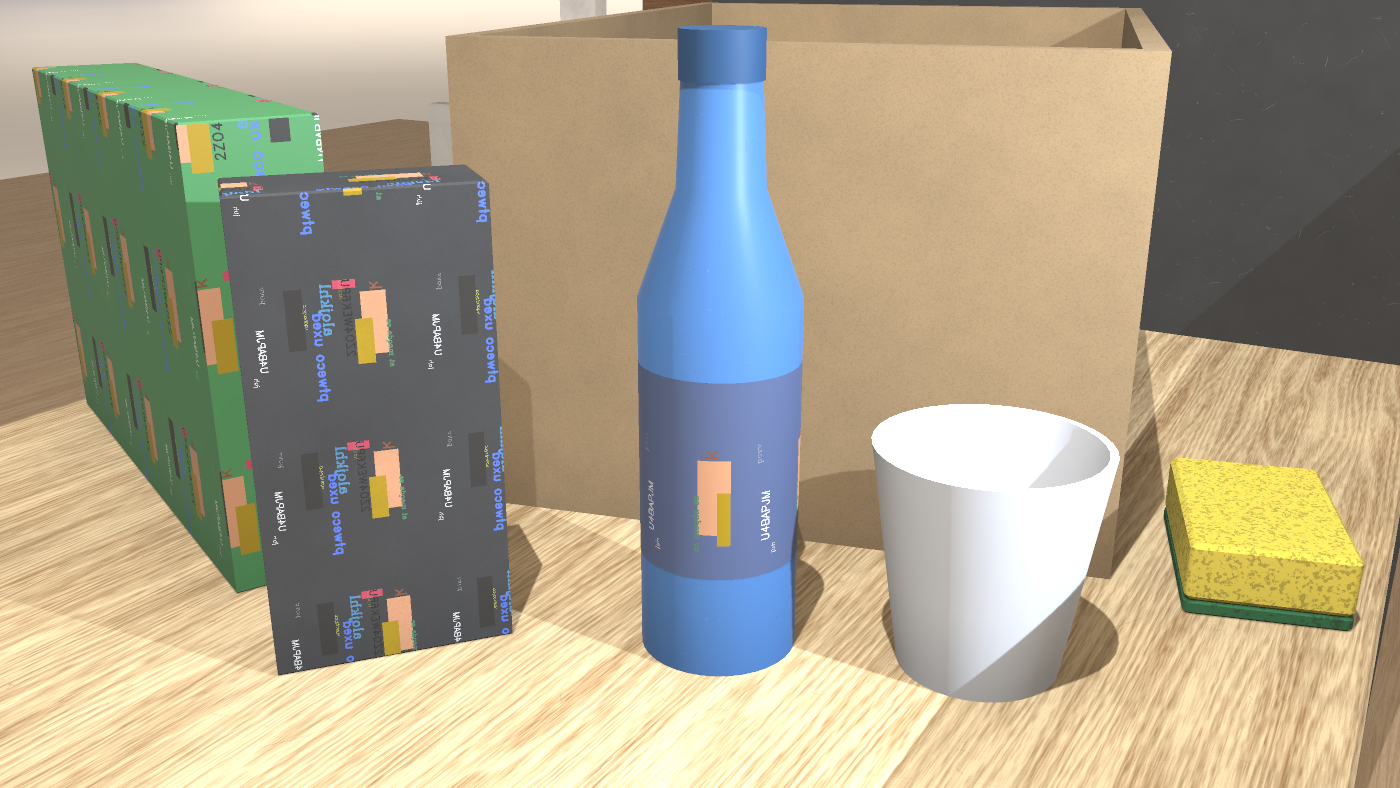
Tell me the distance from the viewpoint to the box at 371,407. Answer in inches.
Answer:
18.1 inches
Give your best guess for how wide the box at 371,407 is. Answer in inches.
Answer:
3.5 inches
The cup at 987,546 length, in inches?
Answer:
4.4 inches
